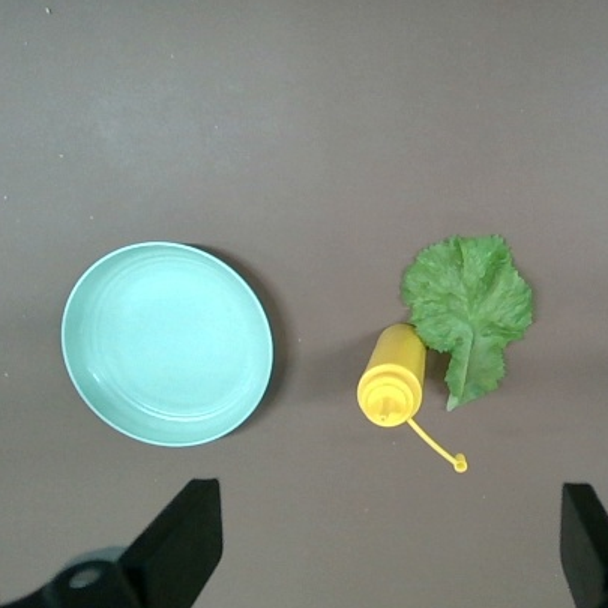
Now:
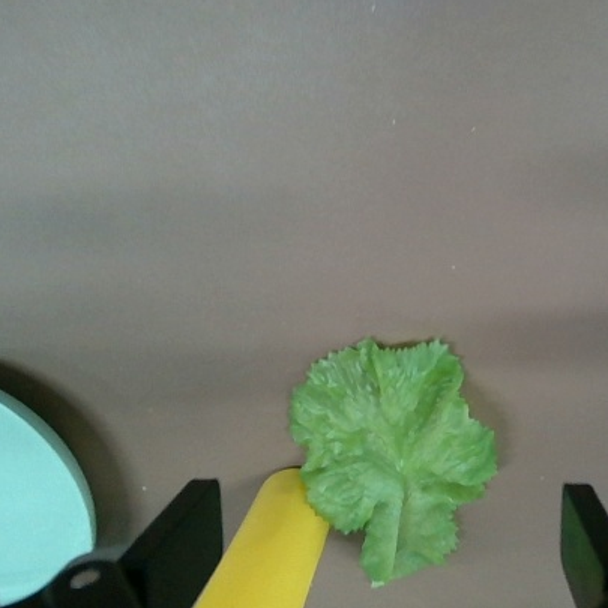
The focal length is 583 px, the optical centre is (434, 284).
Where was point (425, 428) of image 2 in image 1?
[490, 288]
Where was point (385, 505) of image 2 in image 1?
[462, 339]
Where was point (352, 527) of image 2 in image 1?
[443, 349]
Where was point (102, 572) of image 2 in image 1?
on the gripper
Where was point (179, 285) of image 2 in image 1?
[341, 201]
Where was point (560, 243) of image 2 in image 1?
[570, 177]
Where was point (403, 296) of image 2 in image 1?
[477, 208]
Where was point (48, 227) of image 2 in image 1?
[264, 163]
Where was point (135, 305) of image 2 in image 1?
[312, 213]
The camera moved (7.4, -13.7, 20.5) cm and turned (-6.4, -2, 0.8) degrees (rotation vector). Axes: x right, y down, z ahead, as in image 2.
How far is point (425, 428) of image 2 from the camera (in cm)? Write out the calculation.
Same point in image 1: (490, 288)
Lens distortion: small
Corrected for the turn = (490, 288) rotated by (6.4, 2, -0.8) degrees = (511, 222)
Parallax in y = 222 - 428 = -206 px
Pixels from centre = 222 - 284 = -62 px
Depth = (focal length * move down - pixels from centre * move ahead) / parallax = (583 * (-13.7) - (-62) * 20.5) / (-206) = (-7987.1 - (-1271)) / (-206) = -6716.1 / (-206) = 32.6 cm
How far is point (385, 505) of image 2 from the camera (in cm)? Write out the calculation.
Same point in image 1: (462, 339)
Lens distortion: small
Corrected for the turn = (462, 339) rotated by (6.4, 2, -0.8) degrees = (483, 273)
Parallax in y = 273 - 505 = -232 px
Pixels from centre = 273 - 284 = -11 px
Depth = (focal length * move down - pixels from centre * move ahead) / parallax = (583 * (-13.7) - (-11) * 20.5) / (-232) = (-7987.1 - (-225.5)) / (-232) = -7761.6 / (-232) = 33.5 cm
